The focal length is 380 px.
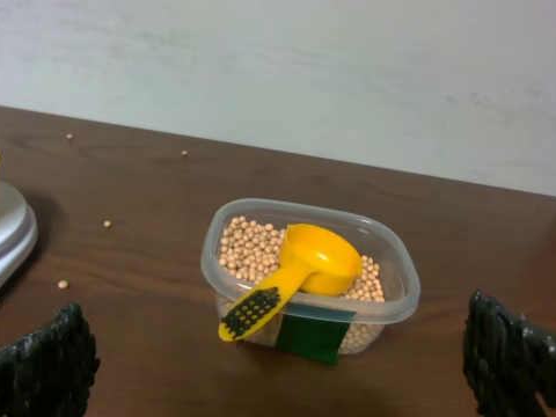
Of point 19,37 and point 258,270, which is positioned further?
point 19,37

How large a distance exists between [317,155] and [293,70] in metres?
0.143

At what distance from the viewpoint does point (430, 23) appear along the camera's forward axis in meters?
0.527

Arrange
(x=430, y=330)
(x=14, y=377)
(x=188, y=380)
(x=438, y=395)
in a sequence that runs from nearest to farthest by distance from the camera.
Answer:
(x=14, y=377), (x=188, y=380), (x=438, y=395), (x=430, y=330)

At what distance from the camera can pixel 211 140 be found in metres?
0.600

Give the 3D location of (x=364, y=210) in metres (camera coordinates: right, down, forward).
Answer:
(0.115, 0.002, 0.504)

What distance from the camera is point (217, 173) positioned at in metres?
0.514

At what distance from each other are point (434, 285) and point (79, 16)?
0.570 m

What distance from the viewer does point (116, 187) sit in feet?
1.437

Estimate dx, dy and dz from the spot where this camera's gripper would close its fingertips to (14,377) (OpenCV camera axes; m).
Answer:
(-0.046, -0.004, -0.028)

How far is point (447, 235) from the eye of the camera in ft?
1.598

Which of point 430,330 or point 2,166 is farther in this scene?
point 2,166

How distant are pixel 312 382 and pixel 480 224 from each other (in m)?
0.379

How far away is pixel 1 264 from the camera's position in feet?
0.914

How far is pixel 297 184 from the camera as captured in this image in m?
0.530

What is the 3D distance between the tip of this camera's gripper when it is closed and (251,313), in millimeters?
116

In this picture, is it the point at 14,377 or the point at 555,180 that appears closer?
the point at 14,377

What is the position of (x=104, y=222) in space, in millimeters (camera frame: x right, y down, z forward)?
(-175, 15, 375)

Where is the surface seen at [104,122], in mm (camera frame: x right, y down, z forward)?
(-274, -137, 585)

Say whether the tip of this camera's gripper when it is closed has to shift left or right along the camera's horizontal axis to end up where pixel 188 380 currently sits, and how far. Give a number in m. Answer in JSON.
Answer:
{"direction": "left", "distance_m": 0.059}

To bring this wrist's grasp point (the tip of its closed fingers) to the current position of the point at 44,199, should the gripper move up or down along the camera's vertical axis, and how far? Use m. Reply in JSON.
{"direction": "up", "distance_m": 0.044}

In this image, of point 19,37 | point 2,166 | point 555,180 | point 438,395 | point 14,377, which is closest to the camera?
point 14,377

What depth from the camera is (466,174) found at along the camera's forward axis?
0.646m

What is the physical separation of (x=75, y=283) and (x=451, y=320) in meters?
0.334

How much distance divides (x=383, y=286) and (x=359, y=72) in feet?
1.197

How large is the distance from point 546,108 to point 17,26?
795 mm

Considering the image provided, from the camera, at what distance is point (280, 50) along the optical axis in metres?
0.539
